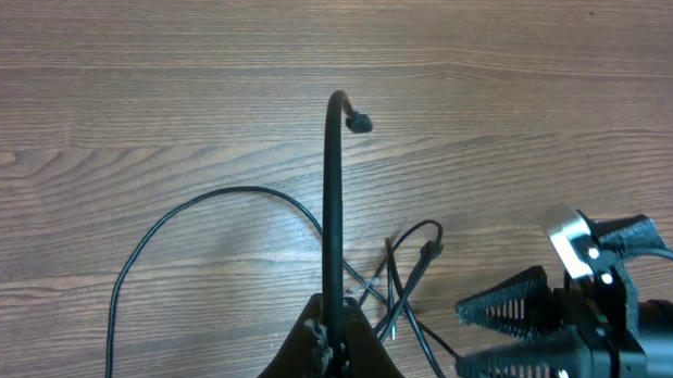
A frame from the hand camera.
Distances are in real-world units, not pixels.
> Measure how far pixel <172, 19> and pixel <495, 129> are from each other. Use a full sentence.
The actual distance between pixel <172, 19> and pixel <495, 129> is close to 41.8cm.
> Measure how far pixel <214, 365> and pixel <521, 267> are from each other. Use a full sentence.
The actual distance between pixel <214, 365> and pixel <521, 267> is close to 36.7cm.
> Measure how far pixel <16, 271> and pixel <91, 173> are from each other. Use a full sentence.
The actual distance between pixel <16, 271> and pixel <91, 173> is close to 10.6cm.
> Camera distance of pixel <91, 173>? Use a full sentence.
Relative to the camera, pixel <91, 173> sits at a depth of 34.9cm.
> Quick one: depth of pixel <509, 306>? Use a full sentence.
The distance between the lens and pixel <509, 306> is 30.6cm.
